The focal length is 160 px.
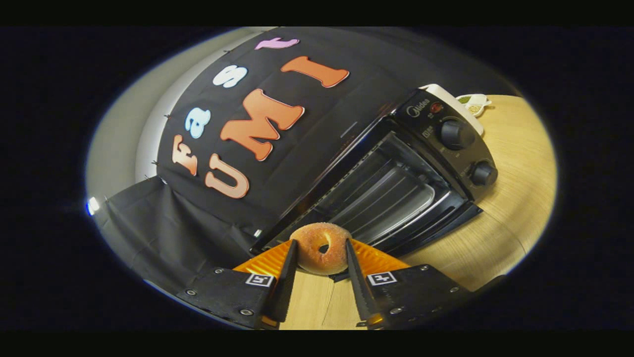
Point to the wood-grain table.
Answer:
(515, 198)

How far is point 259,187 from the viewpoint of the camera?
82.7 centimetres

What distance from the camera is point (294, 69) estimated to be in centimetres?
53.4

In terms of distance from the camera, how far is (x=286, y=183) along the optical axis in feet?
2.613

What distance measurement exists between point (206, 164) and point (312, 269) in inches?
38.66

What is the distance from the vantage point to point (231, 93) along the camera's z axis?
23.57 inches

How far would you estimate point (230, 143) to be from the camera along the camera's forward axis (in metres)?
0.719

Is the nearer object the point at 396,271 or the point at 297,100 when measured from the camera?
the point at 396,271

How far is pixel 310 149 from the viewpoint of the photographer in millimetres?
704

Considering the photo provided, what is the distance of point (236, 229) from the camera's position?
966 mm

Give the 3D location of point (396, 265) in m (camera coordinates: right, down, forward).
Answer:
(0.050, 0.060, 0.086)

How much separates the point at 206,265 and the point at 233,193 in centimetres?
58.8

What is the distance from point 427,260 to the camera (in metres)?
0.144

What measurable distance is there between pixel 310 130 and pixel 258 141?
0.258m

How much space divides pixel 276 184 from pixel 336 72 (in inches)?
26.92

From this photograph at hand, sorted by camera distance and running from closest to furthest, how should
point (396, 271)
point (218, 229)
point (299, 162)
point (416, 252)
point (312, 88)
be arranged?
1. point (396, 271)
2. point (416, 252)
3. point (312, 88)
4. point (299, 162)
5. point (218, 229)

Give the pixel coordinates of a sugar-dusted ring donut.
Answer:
(321, 248)

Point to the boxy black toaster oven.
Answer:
(396, 183)

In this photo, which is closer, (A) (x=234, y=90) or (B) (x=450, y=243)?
(B) (x=450, y=243)

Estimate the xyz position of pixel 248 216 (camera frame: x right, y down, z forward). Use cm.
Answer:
(-45.4, 22.5, 93.2)
